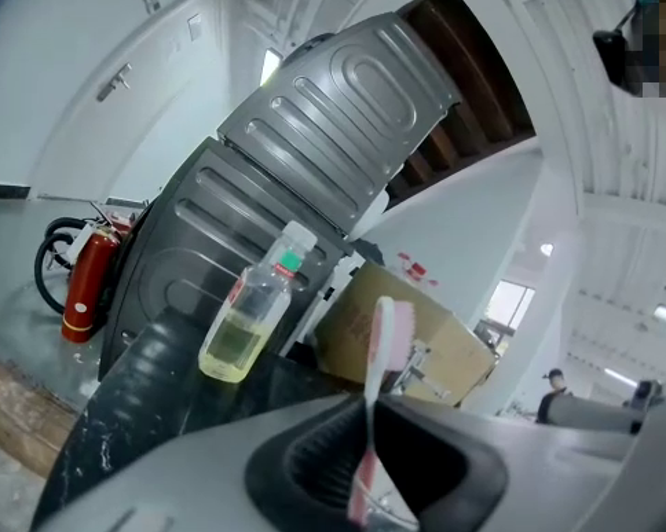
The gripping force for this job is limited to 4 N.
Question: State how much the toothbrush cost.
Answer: I can't tell the toothbrush's price from a photo.

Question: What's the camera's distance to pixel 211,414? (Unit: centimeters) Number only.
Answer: 16.7

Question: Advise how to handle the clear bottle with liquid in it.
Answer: Keep it upright, grip gently

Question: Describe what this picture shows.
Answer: A wide, tilted view of an indoor space shows a toothbrush near a gripper, a bottle of yellowish liquid on a dark surface, a cardboard box, large grey ribbed panels and a red fire extinguisher.

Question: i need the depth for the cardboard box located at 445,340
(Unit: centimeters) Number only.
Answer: 51.7

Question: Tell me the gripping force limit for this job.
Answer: 4 N

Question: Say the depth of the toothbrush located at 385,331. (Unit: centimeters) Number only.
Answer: 9.4

